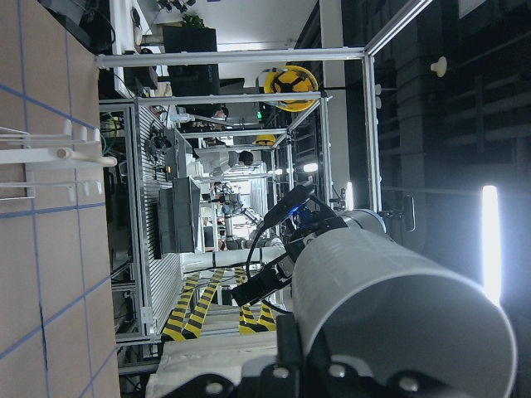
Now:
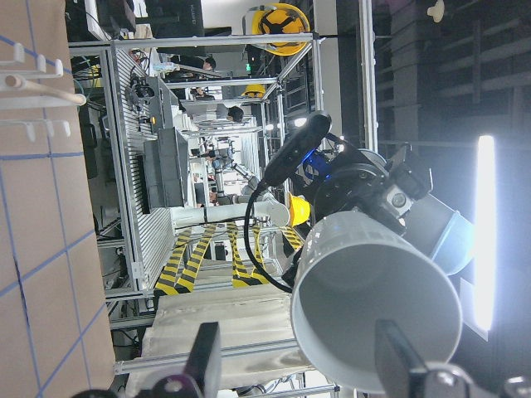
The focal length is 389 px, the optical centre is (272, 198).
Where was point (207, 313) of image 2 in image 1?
[212, 359]
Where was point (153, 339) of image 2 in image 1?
[156, 386]
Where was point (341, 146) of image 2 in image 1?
moved
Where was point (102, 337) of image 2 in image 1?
[110, 383]
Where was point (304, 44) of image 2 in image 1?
[313, 101]
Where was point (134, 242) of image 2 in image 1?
[145, 287]
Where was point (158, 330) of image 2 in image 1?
[162, 377]
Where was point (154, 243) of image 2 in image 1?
[164, 287]
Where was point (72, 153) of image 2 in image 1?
[95, 204]
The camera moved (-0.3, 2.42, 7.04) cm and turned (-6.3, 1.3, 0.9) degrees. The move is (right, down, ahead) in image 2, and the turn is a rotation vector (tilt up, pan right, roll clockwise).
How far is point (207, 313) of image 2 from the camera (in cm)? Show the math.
In image 1: (212, 359)
Lens distortion: small
Corrected for the turn = (212, 359) rotated by (6.3, -1.3, -0.9) degrees = (208, 312)
Parallax in x = 208 − 207 = 1 px, too small to triangulate
Depth by eye ≈ 235.4 cm
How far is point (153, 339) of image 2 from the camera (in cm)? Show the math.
In image 1: (156, 386)
Lens distortion: small
Corrected for the turn = (156, 386) rotated by (6.3, -1.3, -0.9) degrees = (154, 339)
Parallax in x = 154 − 153 = 1 px, too small to triangulate
Depth by eye ≈ 223.8 cm
